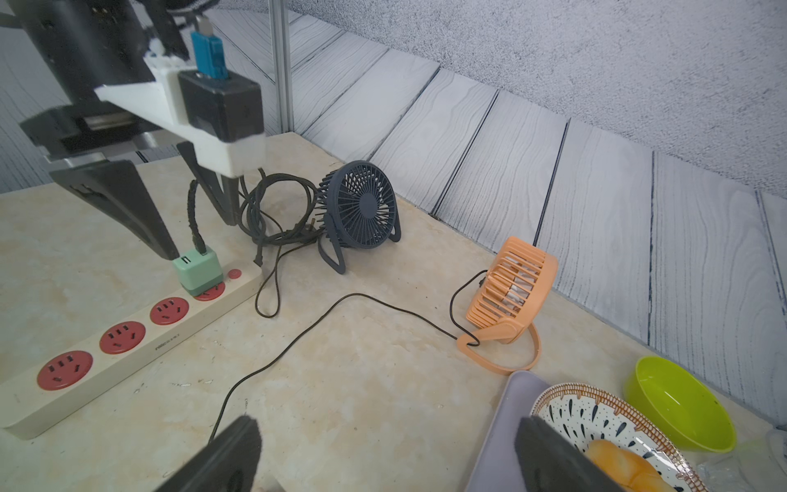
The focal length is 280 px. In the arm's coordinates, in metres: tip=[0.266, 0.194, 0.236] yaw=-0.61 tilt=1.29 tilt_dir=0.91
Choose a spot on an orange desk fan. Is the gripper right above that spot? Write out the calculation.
Orange desk fan: at (515, 285)
Going straight down, the gripper lands: below the picture
Gap right in the picture ≈ 0.169 m
Gap up in the picture ≈ 0.188 m
Picture right, in the arm's axes = (cos(yaw), sin(yaw)) = (cos(-0.61), sin(-0.61)) = (0.820, -0.573)
Picture up, in the arm's axes = (-sin(yaw), cos(yaw)) = (0.573, 0.820)
Move = gap right * picture right + gap up * picture up = 0.169 * (0.820, -0.573) + 0.188 * (0.573, 0.820) = (0.246, 0.057) m
Target = tip + move = (0.266, 0.194) + (0.246, 0.057) = (0.512, 0.251) m
Distance to move = sqrt(0.246^2 + 0.057^2) = 0.253 m
Lined up (within 0.02 m)? 0.253 >= 0.02, so no
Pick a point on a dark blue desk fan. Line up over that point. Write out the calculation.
Dark blue desk fan: at (362, 204)
Going straight down, the gripper lands: below the picture
Gap right in the picture ≈ -0.022 m
Gap up in the picture ≈ 0.329 m
Picture right, in the arm's axes = (cos(yaw), sin(yaw)) = (cos(-0.61), sin(-0.61)) = (0.820, -0.573)
Picture up, in the arm's axes = (-sin(yaw), cos(yaw)) = (0.573, 0.820)
Move = gap right * picture right + gap up * picture up = -0.022 * (0.820, -0.573) + 0.329 * (0.573, 0.820) = (0.170, 0.282) m
Target = tip + move = (0.266, 0.194) + (0.170, 0.282) = (0.436, 0.476) m
Distance to move = sqrt(0.170^2 + 0.282^2) = 0.329 m
Lined up already (within 0.02 m)? 0.329 >= 0.02, so no
